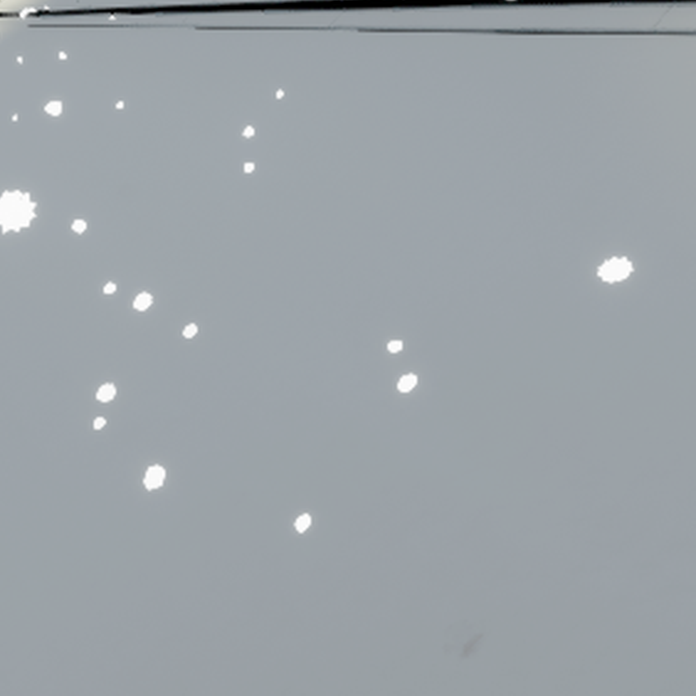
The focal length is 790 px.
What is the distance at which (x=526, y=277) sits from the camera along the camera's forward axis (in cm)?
614

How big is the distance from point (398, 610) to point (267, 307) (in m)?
3.20

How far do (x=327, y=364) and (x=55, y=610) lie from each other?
2790 millimetres

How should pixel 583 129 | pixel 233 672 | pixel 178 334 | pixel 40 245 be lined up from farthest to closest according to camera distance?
pixel 40 245 > pixel 178 334 > pixel 583 129 > pixel 233 672

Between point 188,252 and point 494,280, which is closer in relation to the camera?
point 494,280

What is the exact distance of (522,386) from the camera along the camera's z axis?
5.58m

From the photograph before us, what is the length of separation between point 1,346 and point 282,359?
454cm

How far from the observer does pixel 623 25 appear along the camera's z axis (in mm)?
7381

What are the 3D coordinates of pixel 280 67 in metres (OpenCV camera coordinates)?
(-0.97, -4.03, 10.82)

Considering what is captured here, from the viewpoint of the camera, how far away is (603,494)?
16.1 ft

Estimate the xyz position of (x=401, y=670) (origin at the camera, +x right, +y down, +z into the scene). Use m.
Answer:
(0.25, 1.70, 4.86)

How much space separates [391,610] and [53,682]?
8.56ft

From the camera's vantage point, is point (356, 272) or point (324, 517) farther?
point (356, 272)

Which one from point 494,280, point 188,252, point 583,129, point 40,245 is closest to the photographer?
point 494,280

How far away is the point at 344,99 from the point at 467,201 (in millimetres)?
3027

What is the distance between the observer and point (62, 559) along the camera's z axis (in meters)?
6.68

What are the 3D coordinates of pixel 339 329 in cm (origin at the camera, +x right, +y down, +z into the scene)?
(-9, -19, 679)

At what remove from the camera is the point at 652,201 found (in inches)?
237

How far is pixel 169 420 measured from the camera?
710cm

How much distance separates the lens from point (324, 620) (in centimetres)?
524

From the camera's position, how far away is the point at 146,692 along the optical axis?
18.2 feet

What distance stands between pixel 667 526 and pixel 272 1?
1024 centimetres

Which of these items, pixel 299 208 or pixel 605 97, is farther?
pixel 299 208
